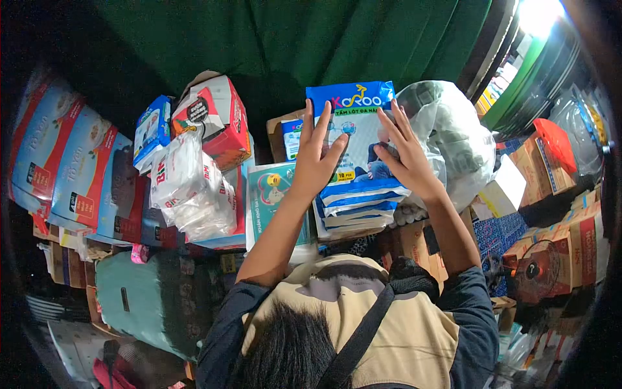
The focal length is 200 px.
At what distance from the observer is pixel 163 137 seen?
0.47 m

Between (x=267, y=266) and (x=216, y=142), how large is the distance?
419 millimetres

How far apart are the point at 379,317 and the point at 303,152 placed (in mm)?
270

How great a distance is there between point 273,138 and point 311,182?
24.62 inches

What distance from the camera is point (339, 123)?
32.3cm

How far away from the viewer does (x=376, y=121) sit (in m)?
0.32

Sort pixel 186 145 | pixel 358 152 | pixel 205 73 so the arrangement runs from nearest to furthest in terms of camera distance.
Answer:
pixel 358 152
pixel 186 145
pixel 205 73

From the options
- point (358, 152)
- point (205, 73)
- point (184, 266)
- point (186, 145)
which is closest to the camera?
point (358, 152)

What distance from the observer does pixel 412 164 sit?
11.61 inches

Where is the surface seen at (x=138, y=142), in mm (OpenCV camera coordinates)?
(-601, -172, 465)

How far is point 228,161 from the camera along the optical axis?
0.64 meters

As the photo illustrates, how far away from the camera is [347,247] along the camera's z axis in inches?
52.76

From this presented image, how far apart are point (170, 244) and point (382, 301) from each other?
39.37 inches

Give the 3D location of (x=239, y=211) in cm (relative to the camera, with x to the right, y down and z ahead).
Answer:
(-25.5, 6.4, 65.3)

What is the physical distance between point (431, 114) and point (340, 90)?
1.318 ft

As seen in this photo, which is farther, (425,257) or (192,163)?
(425,257)

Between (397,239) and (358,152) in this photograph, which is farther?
(397,239)

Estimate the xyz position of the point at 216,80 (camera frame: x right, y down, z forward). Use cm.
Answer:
(-34.5, -39.7, 56.2)

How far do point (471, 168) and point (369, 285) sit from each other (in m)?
0.53

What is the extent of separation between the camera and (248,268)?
34.1cm

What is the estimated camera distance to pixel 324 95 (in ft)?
1.07

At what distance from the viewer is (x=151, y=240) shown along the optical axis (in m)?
0.72

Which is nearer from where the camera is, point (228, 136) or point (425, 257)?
point (228, 136)
